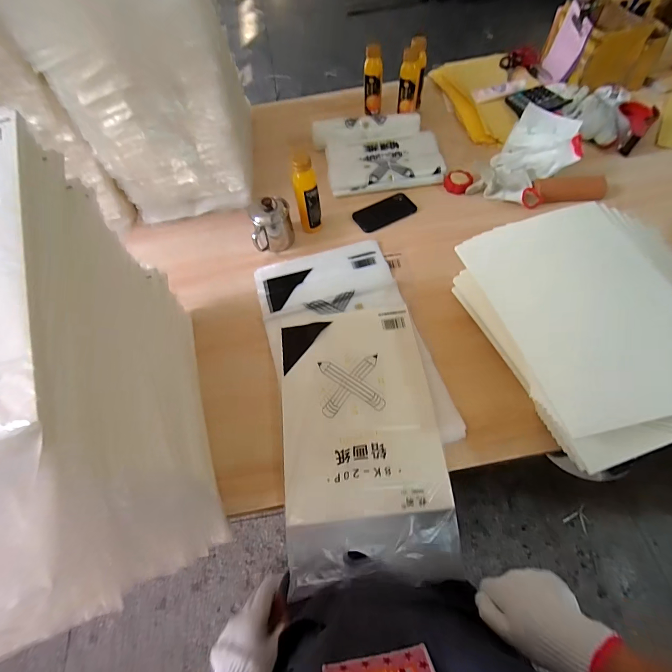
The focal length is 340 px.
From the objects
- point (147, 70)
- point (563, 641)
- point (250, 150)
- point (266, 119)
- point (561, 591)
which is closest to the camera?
point (563, 641)

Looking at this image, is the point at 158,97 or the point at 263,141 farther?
the point at 263,141

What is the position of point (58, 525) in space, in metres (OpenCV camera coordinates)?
(-0.157, 0.107, 0.190)

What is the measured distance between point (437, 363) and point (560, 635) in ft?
1.287

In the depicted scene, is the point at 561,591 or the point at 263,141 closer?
the point at 561,591

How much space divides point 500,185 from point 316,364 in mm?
598

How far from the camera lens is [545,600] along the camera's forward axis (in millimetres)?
356

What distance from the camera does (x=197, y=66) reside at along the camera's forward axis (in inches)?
22.68

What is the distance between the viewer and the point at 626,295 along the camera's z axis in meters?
0.514

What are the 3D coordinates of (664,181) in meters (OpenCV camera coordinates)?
(0.777, -0.364, 0.792)

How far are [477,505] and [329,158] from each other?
1.233 m

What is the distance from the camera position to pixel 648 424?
439 millimetres

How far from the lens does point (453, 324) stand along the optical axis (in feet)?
2.147

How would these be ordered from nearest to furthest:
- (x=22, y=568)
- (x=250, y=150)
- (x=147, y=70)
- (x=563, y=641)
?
(x=22, y=568)
(x=563, y=641)
(x=147, y=70)
(x=250, y=150)

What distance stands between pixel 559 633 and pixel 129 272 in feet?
2.171

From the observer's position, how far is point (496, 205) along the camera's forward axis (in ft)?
2.587

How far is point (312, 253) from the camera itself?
2.565ft

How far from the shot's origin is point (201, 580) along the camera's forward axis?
3.740 feet

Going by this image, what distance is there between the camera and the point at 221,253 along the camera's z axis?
781 millimetres

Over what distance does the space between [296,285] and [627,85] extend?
108.7 cm

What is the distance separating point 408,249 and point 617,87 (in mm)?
779

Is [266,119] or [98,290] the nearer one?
[98,290]

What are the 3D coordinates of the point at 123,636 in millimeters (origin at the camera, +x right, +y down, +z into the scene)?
(-678, 962, 1071)
